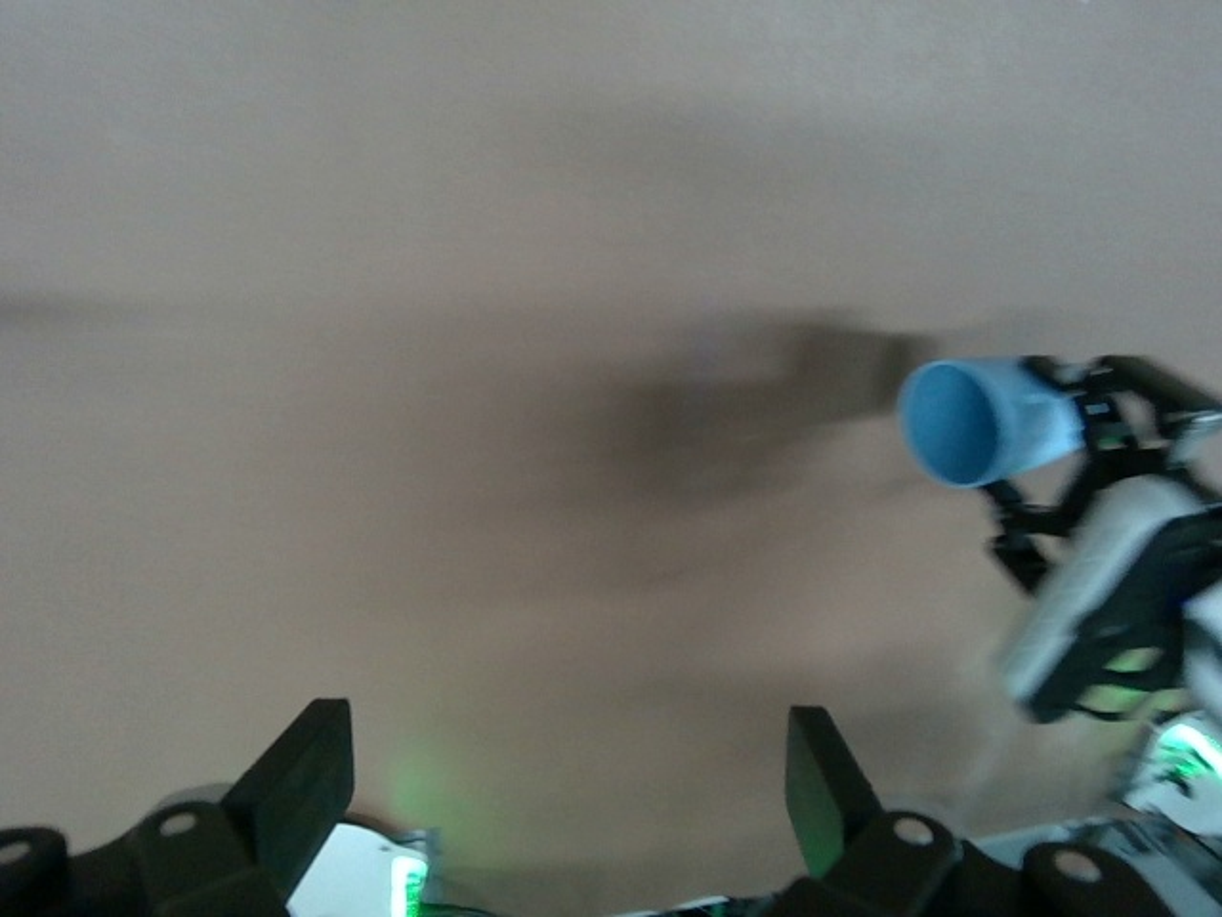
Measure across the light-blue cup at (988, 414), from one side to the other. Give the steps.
Physical size ≈ 7.0 cm
Opposite edges: (971, 360), (1008, 477)
Apparent size = √((1008 - 971)² + (477 - 360)²) = 123 px
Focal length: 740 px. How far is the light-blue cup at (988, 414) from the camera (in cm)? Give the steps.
Depth = focal length × physical size / apparent size = 740 × 7.0 / 123 = 42.1 cm
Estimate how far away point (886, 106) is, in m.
0.450
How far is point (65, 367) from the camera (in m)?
0.409
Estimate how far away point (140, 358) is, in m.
0.416
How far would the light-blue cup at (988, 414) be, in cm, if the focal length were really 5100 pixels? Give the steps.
Depth = focal length × physical size / apparent size = 5100 × 7.0 / 123 = 290.2 cm
